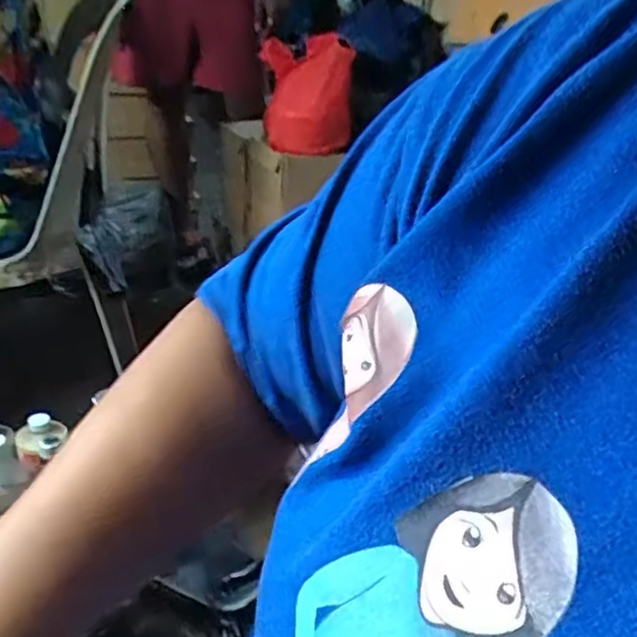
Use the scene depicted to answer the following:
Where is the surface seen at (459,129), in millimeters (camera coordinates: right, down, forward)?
(46, -62, 210)

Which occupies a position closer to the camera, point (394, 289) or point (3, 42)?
point (394, 289)

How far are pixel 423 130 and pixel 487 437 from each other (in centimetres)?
11.3

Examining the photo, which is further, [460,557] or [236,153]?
[236,153]

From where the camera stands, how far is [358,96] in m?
1.077

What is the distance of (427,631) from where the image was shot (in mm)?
160

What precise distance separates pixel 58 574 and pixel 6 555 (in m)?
0.020

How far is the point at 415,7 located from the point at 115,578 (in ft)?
3.762

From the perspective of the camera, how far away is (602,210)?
17.4cm

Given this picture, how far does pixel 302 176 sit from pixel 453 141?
0.928m

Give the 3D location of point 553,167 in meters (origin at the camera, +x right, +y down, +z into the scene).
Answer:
(0.069, -0.044, 0.188)

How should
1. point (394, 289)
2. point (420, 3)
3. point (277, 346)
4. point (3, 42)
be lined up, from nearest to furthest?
point (394, 289) < point (277, 346) < point (3, 42) < point (420, 3)

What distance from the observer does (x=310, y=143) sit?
42.71 inches

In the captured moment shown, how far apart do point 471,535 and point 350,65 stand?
984mm

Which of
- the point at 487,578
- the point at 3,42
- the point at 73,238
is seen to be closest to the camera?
the point at 487,578

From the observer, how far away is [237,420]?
0.301 meters

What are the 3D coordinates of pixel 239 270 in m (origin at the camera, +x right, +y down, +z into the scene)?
(-0.041, -0.025, 0.331)

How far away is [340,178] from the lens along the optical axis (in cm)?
27.1

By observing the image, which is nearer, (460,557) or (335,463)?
(460,557)

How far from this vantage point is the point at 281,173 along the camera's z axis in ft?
3.578

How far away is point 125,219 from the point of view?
1627 millimetres

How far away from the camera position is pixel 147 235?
5.342 feet

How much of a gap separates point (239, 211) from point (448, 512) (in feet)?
3.837
